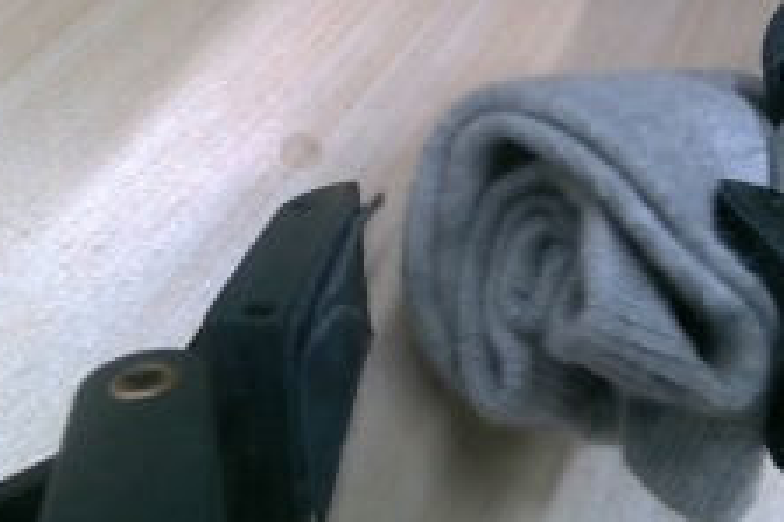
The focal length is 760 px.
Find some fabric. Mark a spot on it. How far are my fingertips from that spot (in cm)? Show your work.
Where the fingertips would meet: pixel (531, 242), depth ≈ 11.4 cm
Fabric: pixel (596, 327), depth ≈ 7.5 cm
Forward = object depth - fingertip depth = 7.5 - 11.4 = -3.9 cm
Right of the fingertips ≈ 0.3 cm
Down from the fingertips ≈ 0.6 cm
Total distance = sqrt(forward^2 + right^2 + down^2) = sqrt((-3.9)^2 + 0.3^2 + 0.6^2) = 4.0 cm
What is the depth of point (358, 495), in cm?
9.8
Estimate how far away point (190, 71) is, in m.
0.12
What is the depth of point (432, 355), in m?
0.10
